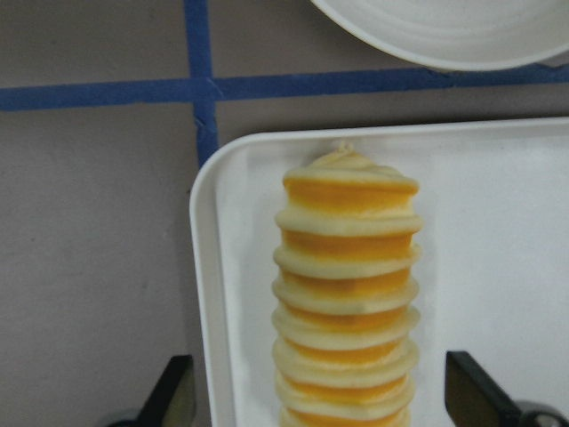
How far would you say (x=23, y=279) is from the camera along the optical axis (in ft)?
0.656

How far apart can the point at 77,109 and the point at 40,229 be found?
2.34 inches

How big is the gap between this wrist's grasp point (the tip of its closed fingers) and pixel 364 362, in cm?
2.9

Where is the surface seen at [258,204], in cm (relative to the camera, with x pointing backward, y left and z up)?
(-19.7, 1.3, 0.4)

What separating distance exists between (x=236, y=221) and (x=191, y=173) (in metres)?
0.031

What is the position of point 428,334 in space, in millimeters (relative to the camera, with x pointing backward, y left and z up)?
(-222, -77, -65)

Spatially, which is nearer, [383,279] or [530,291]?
[383,279]

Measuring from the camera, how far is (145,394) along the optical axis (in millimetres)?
221

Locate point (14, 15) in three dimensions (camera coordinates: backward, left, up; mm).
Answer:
(-171, 114, 83)

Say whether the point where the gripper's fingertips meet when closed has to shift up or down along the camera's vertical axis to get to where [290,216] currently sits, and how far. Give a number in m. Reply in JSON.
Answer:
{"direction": "up", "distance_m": 0.056}

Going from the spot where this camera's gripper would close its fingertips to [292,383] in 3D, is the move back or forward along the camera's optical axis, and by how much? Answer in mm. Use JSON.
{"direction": "forward", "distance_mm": 28}

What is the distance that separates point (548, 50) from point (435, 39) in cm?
4.4

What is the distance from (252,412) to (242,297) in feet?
0.224

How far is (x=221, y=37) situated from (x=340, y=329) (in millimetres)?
135

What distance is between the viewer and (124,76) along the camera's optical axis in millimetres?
181

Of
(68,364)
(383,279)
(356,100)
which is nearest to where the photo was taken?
(383,279)

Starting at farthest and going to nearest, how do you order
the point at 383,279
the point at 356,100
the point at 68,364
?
the point at 68,364, the point at 356,100, the point at 383,279

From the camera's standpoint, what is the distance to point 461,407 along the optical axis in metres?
0.131

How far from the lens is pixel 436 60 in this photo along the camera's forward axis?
161 millimetres

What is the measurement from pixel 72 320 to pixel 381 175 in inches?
6.55

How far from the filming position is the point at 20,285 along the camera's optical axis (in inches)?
7.89

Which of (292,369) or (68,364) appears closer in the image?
(292,369)

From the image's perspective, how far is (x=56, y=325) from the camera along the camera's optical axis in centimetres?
20.7

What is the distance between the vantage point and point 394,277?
172 mm

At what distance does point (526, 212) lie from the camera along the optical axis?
0.209 m

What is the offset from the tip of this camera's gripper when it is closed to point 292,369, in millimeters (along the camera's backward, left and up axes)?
(-24, 9, -12)
